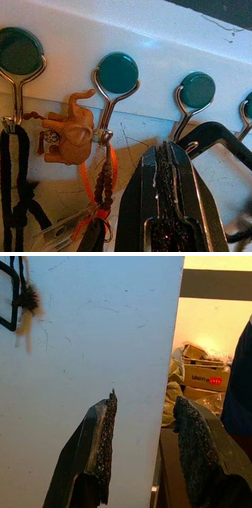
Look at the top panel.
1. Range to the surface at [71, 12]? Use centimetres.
Seen from the camera, the surface at [71, 12] lies at a depth of 9 cm.
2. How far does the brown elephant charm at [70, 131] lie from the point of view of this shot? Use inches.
The range from the camera to the brown elephant charm at [70, 131] is 4 in.
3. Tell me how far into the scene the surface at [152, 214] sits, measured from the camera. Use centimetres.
The estimated depth of the surface at [152, 214] from the camera is 7 cm.
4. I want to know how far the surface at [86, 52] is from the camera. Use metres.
In this image, the depth of the surface at [86, 52] is roughly 0.10 m.
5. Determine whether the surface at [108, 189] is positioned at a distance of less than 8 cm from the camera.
no
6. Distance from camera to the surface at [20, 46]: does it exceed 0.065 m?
yes
